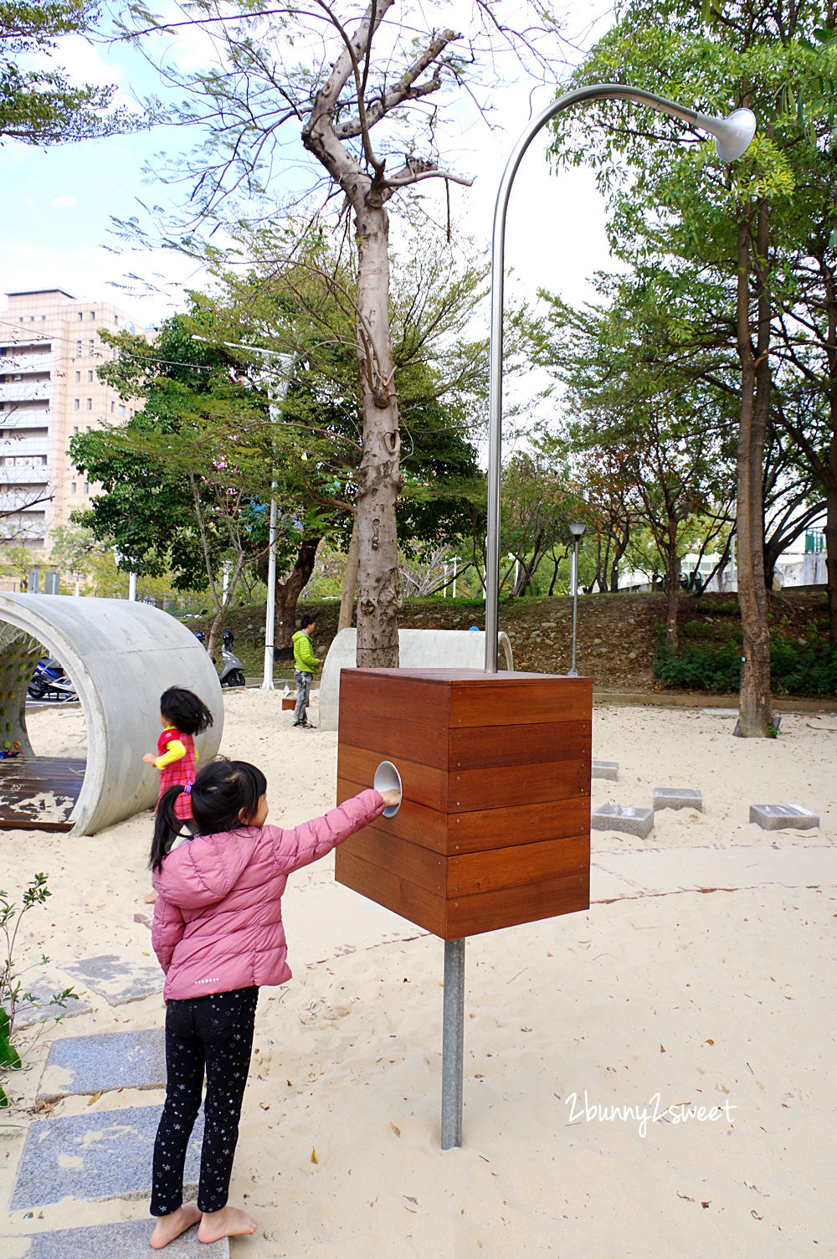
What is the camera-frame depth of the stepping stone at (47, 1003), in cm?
360.9
